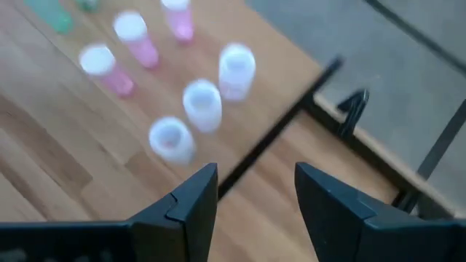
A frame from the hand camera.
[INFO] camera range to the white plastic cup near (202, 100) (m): 0.203
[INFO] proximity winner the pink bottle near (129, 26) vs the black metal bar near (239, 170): pink bottle
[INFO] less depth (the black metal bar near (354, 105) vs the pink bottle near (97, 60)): pink bottle
